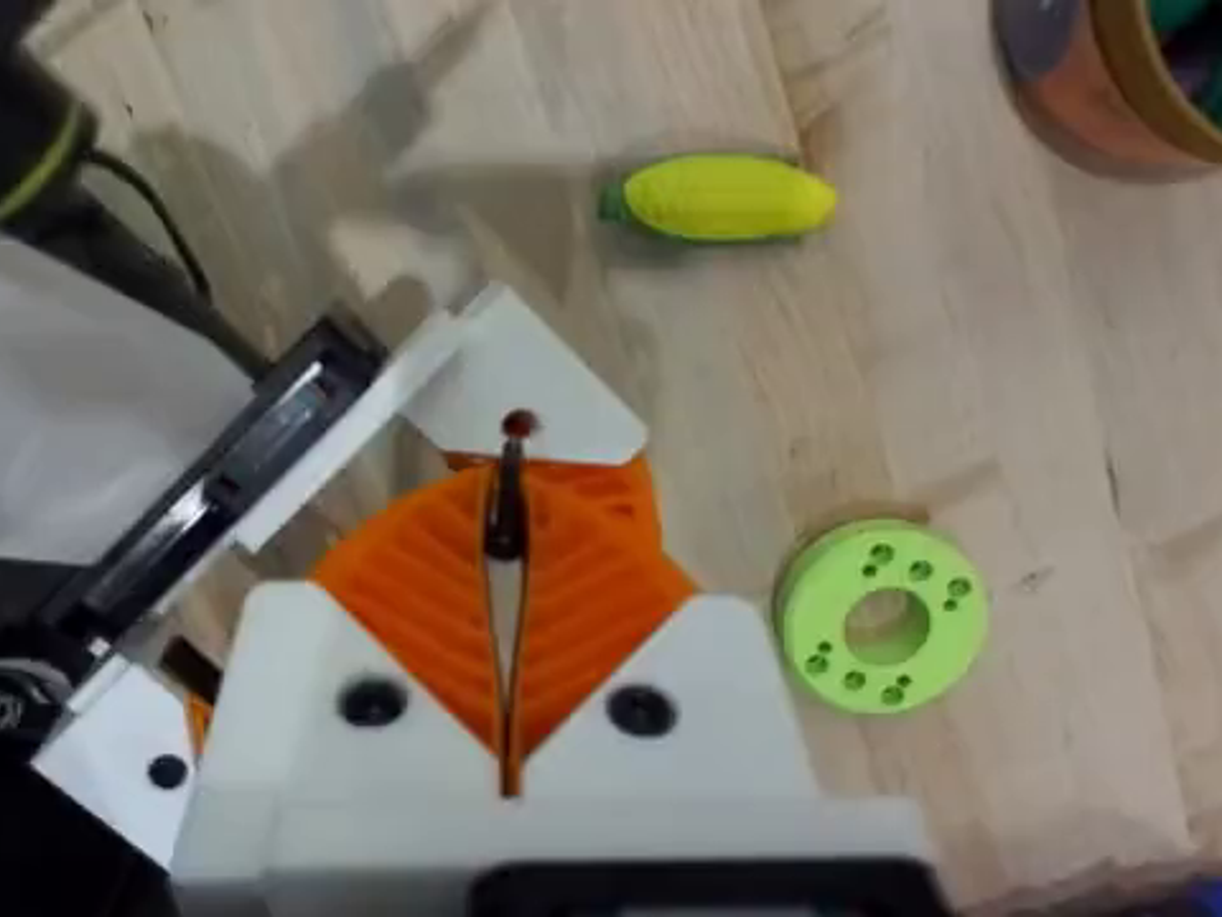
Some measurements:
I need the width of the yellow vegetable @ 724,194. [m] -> 0.033 m
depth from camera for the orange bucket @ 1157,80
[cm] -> I'd say 26.6 cm.
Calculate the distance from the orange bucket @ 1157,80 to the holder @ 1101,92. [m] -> It comes to 0.027 m.
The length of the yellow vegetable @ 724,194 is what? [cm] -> Roughly 9.0 cm.
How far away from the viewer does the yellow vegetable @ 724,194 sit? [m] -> 0.343 m.
